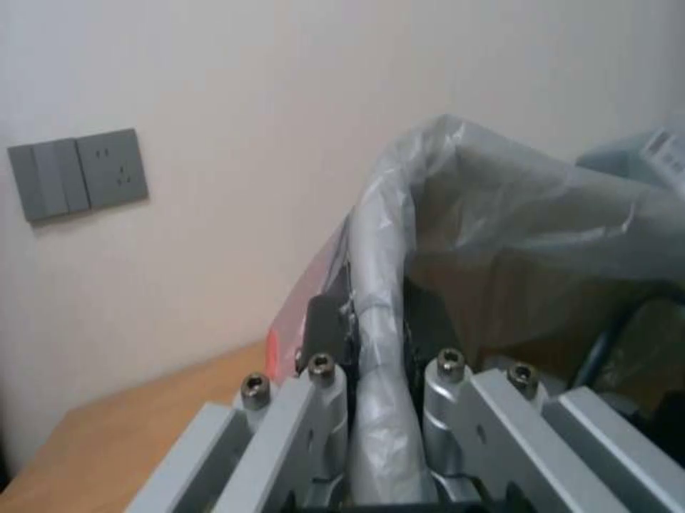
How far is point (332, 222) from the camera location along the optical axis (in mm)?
717

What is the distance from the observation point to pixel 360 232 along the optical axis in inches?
5.12

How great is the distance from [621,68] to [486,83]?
46.1cm

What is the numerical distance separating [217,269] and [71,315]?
0.776ft

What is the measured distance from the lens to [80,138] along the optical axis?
0.55m

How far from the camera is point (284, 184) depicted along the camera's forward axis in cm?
68.3

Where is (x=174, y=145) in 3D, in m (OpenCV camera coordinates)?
(-0.297, -0.152, 0.606)

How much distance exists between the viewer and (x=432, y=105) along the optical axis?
0.79 metres

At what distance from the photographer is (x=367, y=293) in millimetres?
118

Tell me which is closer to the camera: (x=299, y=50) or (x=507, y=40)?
(x=299, y=50)

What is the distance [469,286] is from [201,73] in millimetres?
593

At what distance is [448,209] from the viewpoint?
6.38 inches

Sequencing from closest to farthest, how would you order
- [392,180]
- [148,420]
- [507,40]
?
[392,180] < [148,420] < [507,40]

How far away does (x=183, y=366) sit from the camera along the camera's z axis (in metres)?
0.63

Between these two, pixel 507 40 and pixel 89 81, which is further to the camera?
pixel 507 40

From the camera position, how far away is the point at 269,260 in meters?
0.68

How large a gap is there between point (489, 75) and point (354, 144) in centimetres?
37.8

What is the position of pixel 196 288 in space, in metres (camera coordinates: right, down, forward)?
(-0.269, 0.038, 0.635)

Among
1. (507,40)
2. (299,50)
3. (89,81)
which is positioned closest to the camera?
(89,81)

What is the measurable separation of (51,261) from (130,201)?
13.8 cm

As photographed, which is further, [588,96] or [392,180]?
[588,96]

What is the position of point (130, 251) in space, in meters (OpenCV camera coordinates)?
(-0.367, -0.011, 0.592)

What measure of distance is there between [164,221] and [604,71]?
45.50 inches
